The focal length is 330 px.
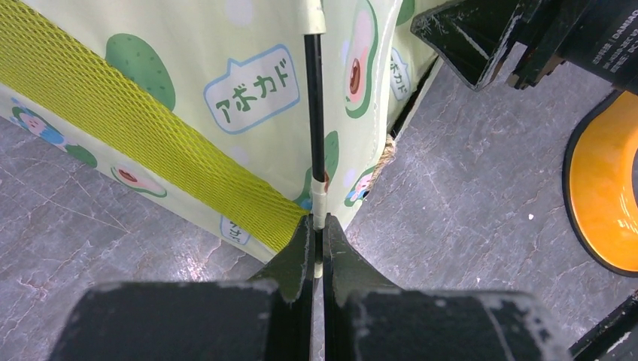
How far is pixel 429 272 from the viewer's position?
32.2cm

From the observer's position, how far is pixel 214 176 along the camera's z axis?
16.1 cm

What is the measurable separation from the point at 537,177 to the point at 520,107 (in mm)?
82

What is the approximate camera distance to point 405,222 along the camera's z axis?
31.9 cm

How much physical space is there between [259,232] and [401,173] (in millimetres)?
178

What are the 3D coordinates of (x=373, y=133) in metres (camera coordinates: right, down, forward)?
(0.023, -0.023, 0.155)

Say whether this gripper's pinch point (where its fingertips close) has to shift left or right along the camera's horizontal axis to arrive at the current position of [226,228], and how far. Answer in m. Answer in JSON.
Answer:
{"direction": "left", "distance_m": 0.071}

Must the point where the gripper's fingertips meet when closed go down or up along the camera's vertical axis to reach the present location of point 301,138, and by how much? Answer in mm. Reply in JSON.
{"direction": "up", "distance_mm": 36}

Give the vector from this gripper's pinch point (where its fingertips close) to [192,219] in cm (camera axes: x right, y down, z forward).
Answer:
(-10.5, 1.3, 11.2)

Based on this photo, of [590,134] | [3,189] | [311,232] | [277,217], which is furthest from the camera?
[590,134]

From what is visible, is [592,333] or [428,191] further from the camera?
[592,333]

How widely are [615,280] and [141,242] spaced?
51.7cm

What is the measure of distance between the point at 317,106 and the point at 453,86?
300 mm

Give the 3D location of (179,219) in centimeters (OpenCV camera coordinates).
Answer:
(-11.9, 3.1, 26.5)

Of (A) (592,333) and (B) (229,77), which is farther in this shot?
(A) (592,333)

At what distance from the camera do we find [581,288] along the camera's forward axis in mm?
372

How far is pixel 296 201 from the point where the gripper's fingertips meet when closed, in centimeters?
1.6

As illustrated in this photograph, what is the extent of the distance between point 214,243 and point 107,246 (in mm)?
79

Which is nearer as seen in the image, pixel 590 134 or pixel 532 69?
pixel 532 69

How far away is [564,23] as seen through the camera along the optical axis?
0.566ft

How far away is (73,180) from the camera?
248 mm

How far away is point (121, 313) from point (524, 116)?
433 mm

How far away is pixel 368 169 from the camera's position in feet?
0.545

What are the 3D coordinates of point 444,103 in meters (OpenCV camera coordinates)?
(0.128, -0.083, 0.344)

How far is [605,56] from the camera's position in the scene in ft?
0.572

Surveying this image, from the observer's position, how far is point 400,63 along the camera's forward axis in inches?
11.59

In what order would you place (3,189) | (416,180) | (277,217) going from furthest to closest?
(416,180) → (3,189) → (277,217)
